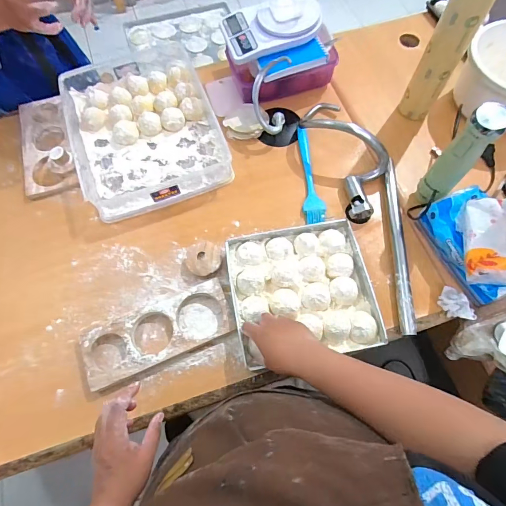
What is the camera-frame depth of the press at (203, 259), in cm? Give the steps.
Edges: (184, 260), (222, 260)
Physical size across the line of sight ≈ 6.9 cm
Size in pixels = 222 - 184 = 38 px
Focal length ≈ 350 px
Distance = focal length · physical size / size in pixels = 350 · 6.9 / 38 = 63.6 cm
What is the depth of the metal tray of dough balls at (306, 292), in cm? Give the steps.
Edges: (232, 307), (369, 279)
Physical size across the line of sight ≈ 23.8 cm
Size in pixels = √((369 - 232)² + (307 - 279)²) = 140 px
Distance = focal length · physical size / size in pixels = 350 · 23.8 / 140 = 59.5 cm
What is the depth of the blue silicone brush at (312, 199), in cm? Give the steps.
Edges: (297, 128), (321, 222)
Physical size across the line of sight ≈ 19.5 cm
Size in pixels = √((321 - 297)² + (222 - 128)²) = 97 px
Distance = focal length · physical size / size in pixels = 350 · 19.5 / 97 = 70.4 cm
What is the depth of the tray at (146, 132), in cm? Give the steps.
Edges: (122, 57), (166, 206)
Physical size across the line of sight ≈ 32.9 cm
Size in pixels = √((166 - 122)² + (206 - 57)²) = 155 px
Distance = focal length · physical size / size in pixels = 350 · 32.9 / 155 = 74.3 cm
